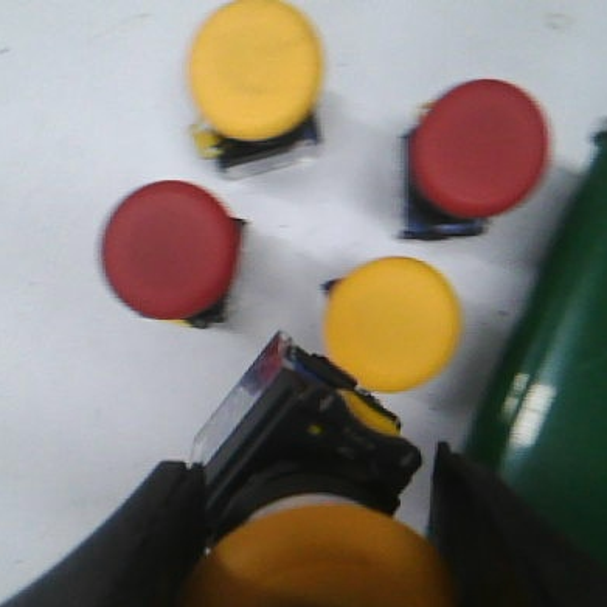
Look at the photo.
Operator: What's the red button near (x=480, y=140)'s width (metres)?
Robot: Roughly 0.039 metres.
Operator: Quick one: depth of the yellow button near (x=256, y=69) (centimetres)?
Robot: Roughly 20.9 centimetres.
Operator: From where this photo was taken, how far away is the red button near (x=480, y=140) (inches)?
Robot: Roughly 8.2 inches.
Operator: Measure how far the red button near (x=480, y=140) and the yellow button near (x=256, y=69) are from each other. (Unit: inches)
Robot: Roughly 2.5 inches.
